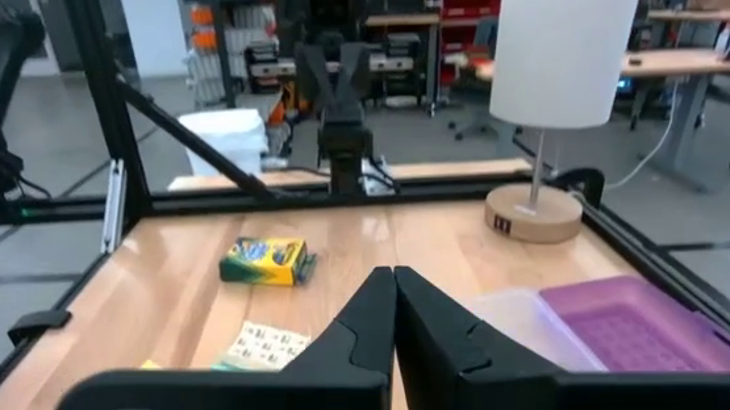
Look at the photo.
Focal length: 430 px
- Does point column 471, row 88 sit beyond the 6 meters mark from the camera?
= no
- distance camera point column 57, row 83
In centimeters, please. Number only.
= 513.3
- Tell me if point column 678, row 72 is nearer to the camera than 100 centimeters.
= no
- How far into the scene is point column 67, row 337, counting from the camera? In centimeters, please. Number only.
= 45.6
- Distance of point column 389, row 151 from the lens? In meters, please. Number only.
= 3.351
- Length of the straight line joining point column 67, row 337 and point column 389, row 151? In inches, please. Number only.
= 117.9
